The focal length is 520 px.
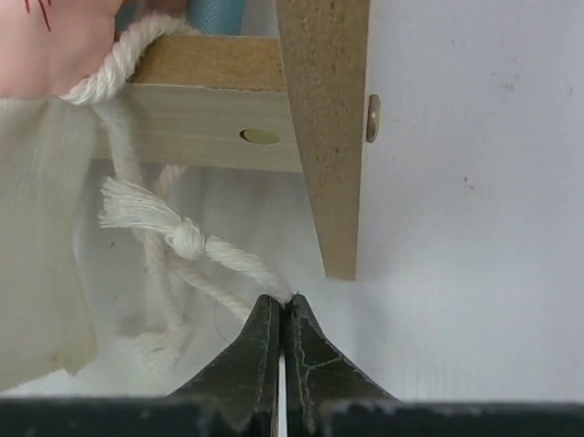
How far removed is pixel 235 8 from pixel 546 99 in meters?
0.153

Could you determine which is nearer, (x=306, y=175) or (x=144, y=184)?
(x=306, y=175)

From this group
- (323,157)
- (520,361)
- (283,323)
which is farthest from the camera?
(520,361)

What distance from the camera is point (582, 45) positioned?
0.233m

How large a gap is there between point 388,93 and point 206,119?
0.135 m

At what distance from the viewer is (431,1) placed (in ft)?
0.809

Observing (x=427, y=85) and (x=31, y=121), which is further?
(x=427, y=85)

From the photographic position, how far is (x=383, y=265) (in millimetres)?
212

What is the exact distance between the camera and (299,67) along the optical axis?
72mm

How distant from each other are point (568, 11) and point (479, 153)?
8.2cm

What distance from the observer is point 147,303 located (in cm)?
21.7

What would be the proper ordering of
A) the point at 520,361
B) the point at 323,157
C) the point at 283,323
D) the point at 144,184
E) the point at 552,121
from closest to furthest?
the point at 323,157, the point at 283,323, the point at 144,184, the point at 520,361, the point at 552,121

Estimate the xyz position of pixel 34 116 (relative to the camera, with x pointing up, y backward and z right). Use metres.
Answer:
(0.020, -0.101, -0.050)

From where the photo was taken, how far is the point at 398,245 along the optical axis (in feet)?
0.701

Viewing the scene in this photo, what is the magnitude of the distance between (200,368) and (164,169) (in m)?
0.094

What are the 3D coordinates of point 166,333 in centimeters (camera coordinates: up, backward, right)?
(-4.7, -20.9, -5.1)

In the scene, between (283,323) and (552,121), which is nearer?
(283,323)

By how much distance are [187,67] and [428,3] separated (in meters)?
0.178

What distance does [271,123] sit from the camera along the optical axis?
11.9 cm

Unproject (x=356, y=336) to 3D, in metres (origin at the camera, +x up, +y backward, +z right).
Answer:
(-0.047, -0.204, 0.026)

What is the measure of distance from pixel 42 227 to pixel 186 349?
10.1 centimetres

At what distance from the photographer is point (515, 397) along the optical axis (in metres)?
0.192

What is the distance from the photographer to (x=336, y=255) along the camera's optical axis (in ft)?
0.543
